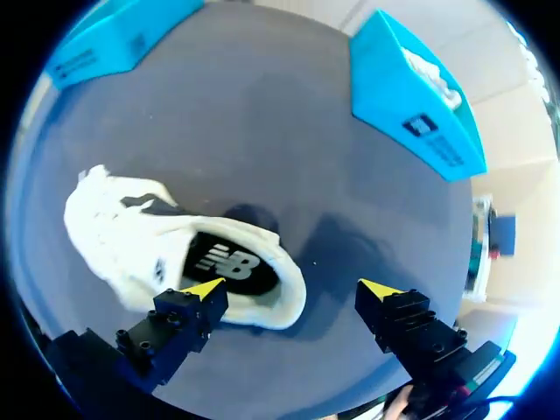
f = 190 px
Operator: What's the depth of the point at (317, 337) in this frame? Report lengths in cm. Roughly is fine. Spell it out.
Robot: twenty-three centimetres
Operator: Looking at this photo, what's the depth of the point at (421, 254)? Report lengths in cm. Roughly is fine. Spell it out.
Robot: thirty-one centimetres
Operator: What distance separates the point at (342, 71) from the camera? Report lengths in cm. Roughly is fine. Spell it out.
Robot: twenty-seven centimetres
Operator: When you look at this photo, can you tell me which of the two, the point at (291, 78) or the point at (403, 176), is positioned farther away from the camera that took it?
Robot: the point at (403, 176)
